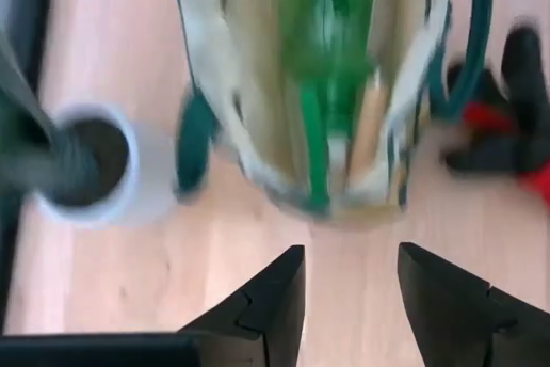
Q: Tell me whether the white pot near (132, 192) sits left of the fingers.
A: Yes
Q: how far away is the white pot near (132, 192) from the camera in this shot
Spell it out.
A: Ten inches
